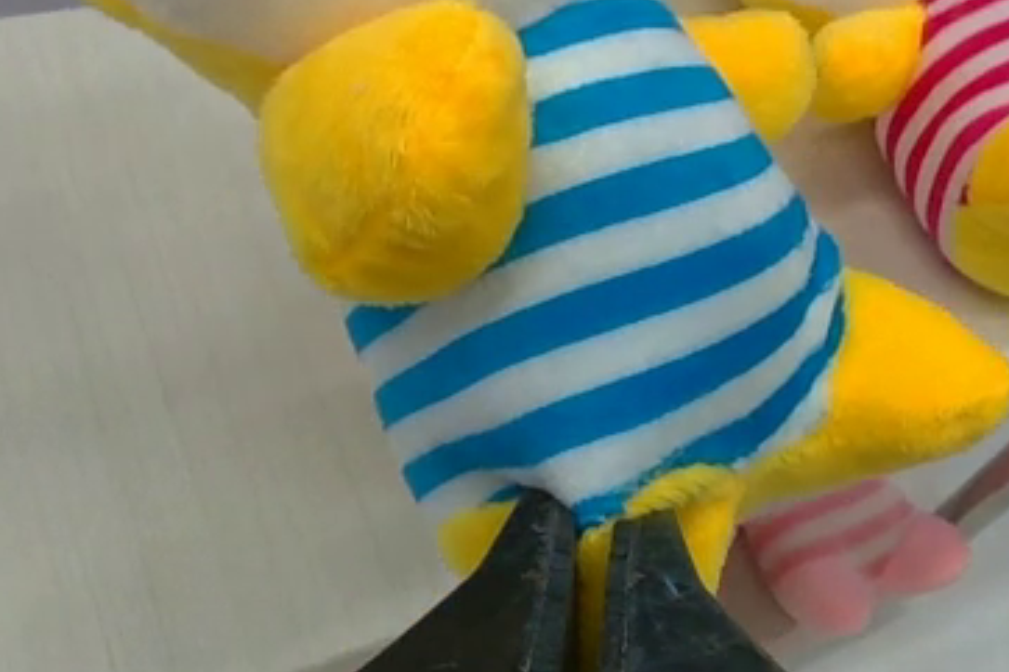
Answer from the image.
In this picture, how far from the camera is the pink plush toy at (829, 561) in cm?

Approx. 51.5 cm

